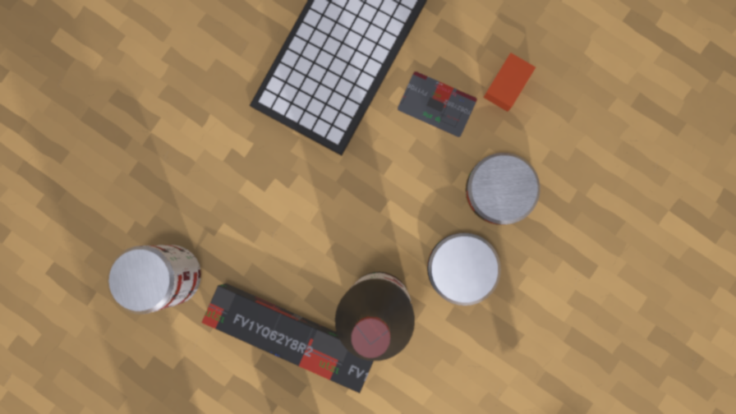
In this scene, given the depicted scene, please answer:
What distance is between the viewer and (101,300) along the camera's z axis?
0.83 m

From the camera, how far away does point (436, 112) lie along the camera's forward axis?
82.6 cm

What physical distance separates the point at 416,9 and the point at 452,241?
28.9 centimetres

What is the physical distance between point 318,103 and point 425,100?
0.13m

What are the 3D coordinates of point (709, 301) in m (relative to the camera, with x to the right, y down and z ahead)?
(0.411, 0.113, 0.803)

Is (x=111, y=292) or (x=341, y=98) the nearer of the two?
(x=111, y=292)

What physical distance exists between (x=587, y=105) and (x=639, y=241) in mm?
178

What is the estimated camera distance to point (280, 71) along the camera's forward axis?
2.689ft

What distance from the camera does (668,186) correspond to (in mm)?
811

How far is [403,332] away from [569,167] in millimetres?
341

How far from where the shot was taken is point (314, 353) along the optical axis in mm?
776

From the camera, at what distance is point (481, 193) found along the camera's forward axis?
785 millimetres

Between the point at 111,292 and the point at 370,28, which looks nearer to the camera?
the point at 111,292

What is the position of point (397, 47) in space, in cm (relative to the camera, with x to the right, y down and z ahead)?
(3.6, -19.6, 81.9)

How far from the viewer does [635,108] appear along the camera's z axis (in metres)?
0.82

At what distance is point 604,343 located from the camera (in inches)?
31.68

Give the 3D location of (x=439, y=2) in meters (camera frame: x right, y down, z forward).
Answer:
(0.090, -0.256, 0.834)

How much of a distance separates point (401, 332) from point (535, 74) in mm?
397

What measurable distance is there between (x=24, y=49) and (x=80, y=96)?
0.10m

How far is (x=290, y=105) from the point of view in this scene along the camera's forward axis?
32.28 inches
